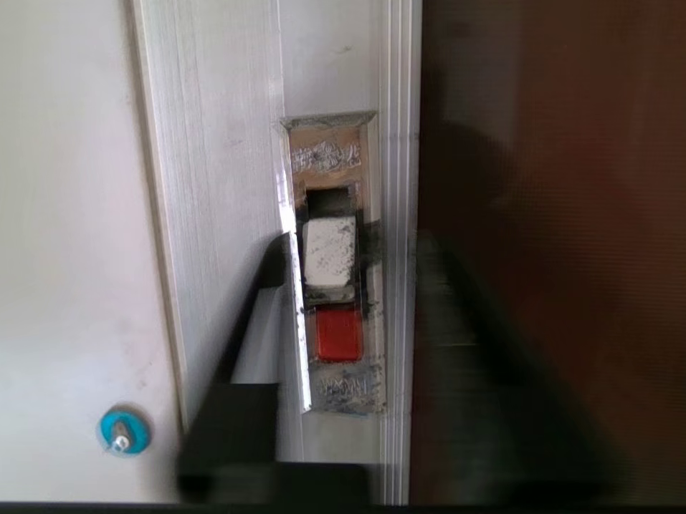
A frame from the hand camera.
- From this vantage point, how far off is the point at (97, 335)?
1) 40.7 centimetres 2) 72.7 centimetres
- 1
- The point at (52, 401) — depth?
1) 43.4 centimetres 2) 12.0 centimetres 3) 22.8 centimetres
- 1
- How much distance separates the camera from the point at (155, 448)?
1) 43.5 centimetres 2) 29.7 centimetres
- 1
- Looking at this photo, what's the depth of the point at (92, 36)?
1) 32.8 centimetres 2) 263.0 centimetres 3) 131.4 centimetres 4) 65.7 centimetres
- 1
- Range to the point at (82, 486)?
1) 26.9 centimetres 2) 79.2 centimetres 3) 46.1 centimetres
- 3
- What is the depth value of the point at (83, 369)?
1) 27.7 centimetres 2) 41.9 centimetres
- 2
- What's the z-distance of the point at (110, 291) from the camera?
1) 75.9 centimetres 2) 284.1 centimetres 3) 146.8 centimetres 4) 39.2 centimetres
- 4
